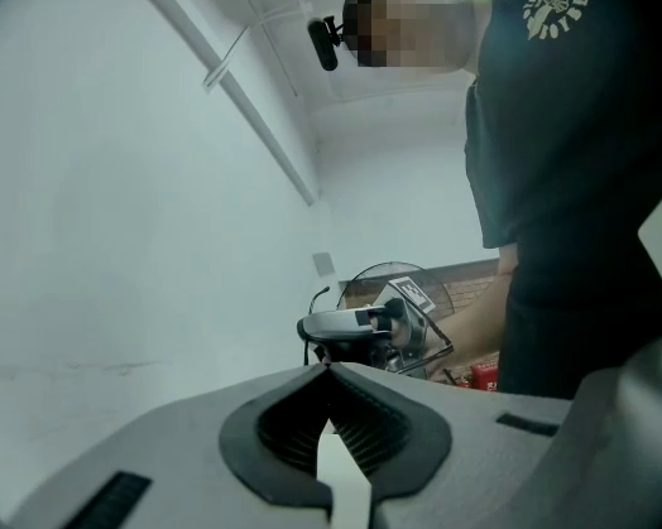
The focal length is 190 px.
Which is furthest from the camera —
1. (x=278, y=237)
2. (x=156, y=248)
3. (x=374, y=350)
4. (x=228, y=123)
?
(x=278, y=237)

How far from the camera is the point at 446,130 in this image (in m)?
1.730

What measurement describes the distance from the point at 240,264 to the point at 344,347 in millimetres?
594

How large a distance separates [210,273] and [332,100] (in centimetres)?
202.2

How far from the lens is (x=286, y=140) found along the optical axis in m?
1.127

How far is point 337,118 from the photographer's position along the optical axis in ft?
5.822

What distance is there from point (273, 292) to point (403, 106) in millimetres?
2215

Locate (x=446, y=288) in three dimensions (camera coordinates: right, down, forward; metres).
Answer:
(0.967, 0.195, 1.461)

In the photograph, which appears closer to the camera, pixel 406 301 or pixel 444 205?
pixel 406 301

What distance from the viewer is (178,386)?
327 millimetres

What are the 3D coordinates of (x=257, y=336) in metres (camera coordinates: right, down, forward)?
(-0.287, 0.281, 0.683)

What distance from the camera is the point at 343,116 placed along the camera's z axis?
1.762 metres

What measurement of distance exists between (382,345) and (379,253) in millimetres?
1423

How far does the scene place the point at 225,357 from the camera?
0.503 m

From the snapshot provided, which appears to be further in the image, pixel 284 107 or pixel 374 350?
pixel 284 107

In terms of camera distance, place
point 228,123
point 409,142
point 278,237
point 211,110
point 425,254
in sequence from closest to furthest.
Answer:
1. point 211,110
2. point 228,123
3. point 278,237
4. point 425,254
5. point 409,142

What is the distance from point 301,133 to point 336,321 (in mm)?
1797

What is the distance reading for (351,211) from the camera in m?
1.723

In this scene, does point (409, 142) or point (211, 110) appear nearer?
point (211, 110)

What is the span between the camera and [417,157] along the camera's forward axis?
1.721 metres

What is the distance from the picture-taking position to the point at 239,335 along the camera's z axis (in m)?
0.588

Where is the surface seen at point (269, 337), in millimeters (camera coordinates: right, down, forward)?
(-263, 317, 766)

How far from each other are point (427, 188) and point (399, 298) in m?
1.769
